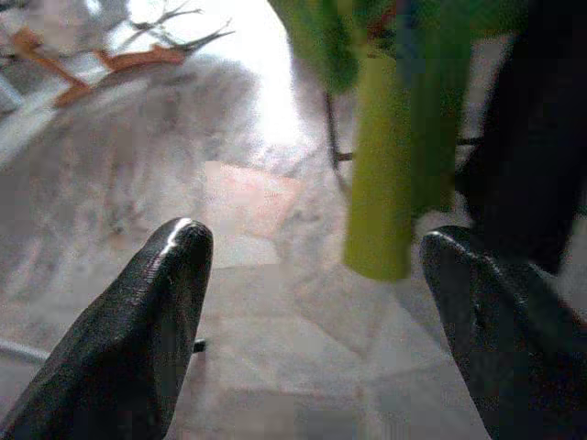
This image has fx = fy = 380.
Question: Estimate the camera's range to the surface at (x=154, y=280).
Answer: Depth: 67 millimetres.

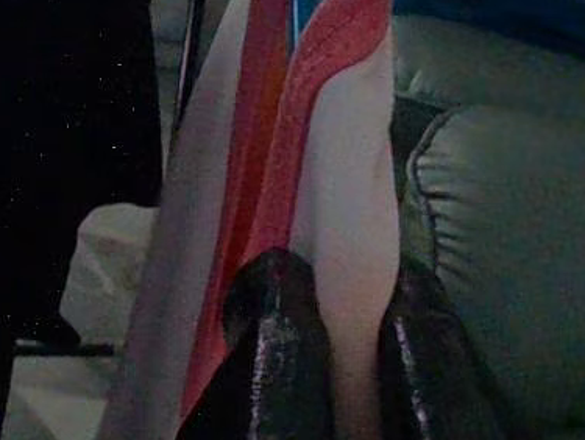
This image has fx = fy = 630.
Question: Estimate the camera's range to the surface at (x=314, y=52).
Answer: Depth: 93 millimetres.

